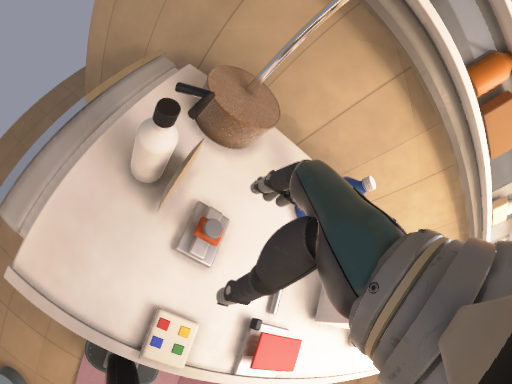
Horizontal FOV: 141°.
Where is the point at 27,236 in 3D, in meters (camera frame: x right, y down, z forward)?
(-0.465, 0.091, 0.231)

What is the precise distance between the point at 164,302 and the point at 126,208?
22.0 centimetres

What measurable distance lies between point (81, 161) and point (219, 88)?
40.3 cm

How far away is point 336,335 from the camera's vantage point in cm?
61.1

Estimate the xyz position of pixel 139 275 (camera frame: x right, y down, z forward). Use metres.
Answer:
(-0.243, 0.174, 0.363)

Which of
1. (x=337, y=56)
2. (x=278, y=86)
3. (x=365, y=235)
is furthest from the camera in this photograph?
(x=278, y=86)

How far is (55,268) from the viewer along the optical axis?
0.26m

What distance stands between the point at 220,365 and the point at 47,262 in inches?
17.53

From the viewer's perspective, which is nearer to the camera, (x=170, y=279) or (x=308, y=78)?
(x=170, y=279)

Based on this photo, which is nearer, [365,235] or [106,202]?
[365,235]

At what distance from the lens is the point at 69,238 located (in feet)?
0.97

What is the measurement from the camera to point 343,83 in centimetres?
68.8

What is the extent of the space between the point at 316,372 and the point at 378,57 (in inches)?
44.43

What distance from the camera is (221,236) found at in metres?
0.46

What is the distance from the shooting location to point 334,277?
0.07 m

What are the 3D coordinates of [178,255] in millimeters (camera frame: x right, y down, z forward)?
(-174, 143, 431)

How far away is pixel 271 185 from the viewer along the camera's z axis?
0.18 meters

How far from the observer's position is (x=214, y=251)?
1.543ft

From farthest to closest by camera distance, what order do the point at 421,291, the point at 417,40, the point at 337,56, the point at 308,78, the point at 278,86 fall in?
the point at 278,86
the point at 308,78
the point at 337,56
the point at 417,40
the point at 421,291

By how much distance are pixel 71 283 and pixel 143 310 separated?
0.532 ft

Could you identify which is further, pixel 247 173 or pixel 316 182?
pixel 247 173

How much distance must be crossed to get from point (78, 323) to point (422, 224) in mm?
1785

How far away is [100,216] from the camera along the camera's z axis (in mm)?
354
